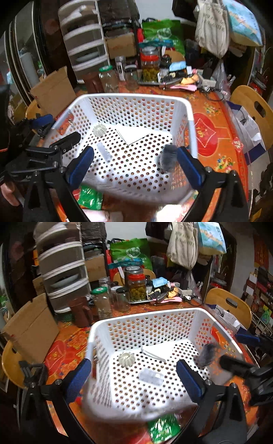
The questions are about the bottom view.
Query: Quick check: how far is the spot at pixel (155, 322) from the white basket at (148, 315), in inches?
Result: 1.3 inches
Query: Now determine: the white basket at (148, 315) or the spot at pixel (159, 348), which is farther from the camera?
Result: the spot at pixel (159, 348)
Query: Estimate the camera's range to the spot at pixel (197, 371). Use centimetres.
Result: 23.2 centimetres
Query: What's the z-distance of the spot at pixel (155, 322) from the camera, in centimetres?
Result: 26.9 centimetres
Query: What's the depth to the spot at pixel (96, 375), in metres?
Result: 0.168 metres
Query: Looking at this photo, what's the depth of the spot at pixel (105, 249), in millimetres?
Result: 694 millimetres
